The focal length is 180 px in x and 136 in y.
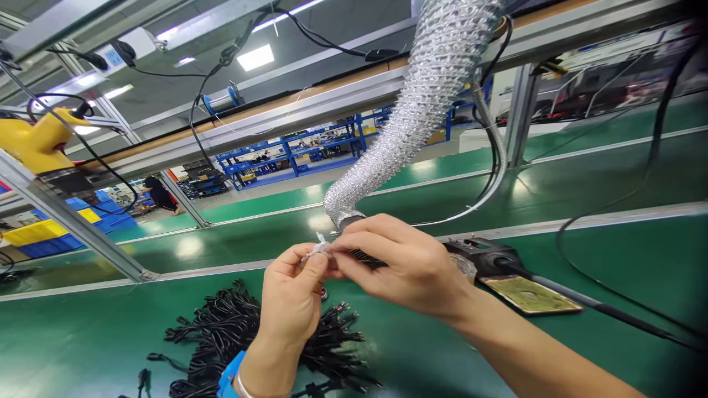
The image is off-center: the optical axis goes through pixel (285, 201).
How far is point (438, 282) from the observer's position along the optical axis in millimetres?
120

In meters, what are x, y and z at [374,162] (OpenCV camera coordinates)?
(0.171, -0.099, 0.337)

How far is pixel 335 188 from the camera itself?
1.395ft

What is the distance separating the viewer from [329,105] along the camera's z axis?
332 millimetres

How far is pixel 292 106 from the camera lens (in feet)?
1.094

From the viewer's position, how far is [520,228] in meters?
0.429

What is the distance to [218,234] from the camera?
1.056 m

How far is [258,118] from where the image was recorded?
1.127 ft

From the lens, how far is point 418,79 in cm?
24.6

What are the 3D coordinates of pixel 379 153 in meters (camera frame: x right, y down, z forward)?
(0.174, -0.119, 0.324)

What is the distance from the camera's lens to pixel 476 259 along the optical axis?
0.324 meters

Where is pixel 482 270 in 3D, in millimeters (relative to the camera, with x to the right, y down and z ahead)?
(363, 166, 322)
